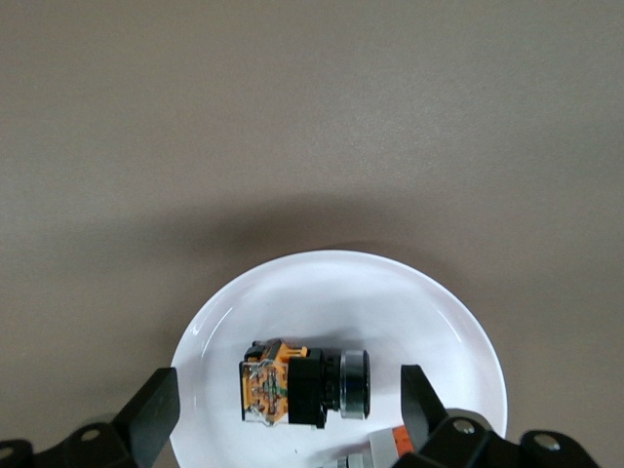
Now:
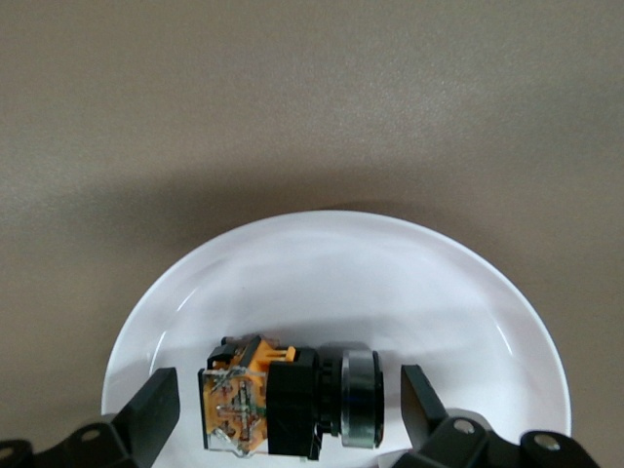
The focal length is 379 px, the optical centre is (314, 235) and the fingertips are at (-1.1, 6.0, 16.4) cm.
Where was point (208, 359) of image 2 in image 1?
[244, 355]
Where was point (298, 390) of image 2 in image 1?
[309, 376]
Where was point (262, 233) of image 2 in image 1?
[283, 266]
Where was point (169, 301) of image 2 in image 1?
[215, 314]
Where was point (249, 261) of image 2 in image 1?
[273, 285]
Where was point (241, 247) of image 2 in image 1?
[267, 275]
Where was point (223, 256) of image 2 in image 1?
[254, 282]
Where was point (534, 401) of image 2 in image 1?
[482, 387]
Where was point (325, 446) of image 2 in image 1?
[329, 418]
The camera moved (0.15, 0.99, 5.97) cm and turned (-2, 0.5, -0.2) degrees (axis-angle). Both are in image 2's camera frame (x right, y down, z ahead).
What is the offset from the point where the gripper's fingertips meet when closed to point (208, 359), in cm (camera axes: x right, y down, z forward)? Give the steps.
Same point in image 1: (244, 355)
Lens distortion: small
With the camera's turn undone = (244, 355) rotated by (2, -0.5, 0.2) degrees = (241, 341)
Disparity in x = 241 − 208 = 33 px
Pixels from centre = 241 − 314 = -73 px
Depth = (focal length × move right − pixels from centre × move ahead) ÷ disparity = (379 × 0.15 − (-73) × 5.97) ÷ 33 = (56.85 − (-435.81)) ÷ 33 = 492.66 ÷ 33 = 14.9 cm
Right of the camera = (x − centre x) × depth ÷ focal length = (208 − 314) × 14.9 ÷ 379 = -4.2 cm
Down from the camera = (y − centre y) × depth ÷ focal length = (359 − 235) × 14.9 ÷ 379 = 4.9 cm
Offset = (right, down, depth) − fingertips = (-4.2, 4.9, 14.9) − (-1.1, 6.0, 16.4) = (-3.1, -1.1, -1.5) cm
Between the fingers? maybe
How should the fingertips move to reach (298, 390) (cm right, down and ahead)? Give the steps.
Same point in image 1: (309, 376)
Lens distortion: small
With the camera's turn undone = (309, 376) rotated by (2, -0.5, 0.2) degrees = (305, 361)
Disparity in y = 361 − 390 = -29 px
Pixels from centre = 361 − 235 = 126 px
Depth = (focal length × move down − pixels from centre × move ahead) ÷ disparity = (379 × 0.99 − 126 × 5.97) ÷ (-29) = (375.21 − 752.22) ÷ (-29) = -377.01 ÷ (-29) = 13.0 cm
Right of the camera = (x − centre x) × depth ÷ focal length = (298 − 314) × 13.0 ÷ 379 = -0.5 cm
Down from the camera = (y − centre y) × depth ÷ focal length = (390 − 235) × 13.0 ÷ 379 = 5.3 cm
Offset = (right, down, depth) − fingertips = (-0.5, 5.3, 13.0) − (-1.1, 6.0, 16.4) = (0.6, -0.7, -3.4) cm
Between the fingers? maybe
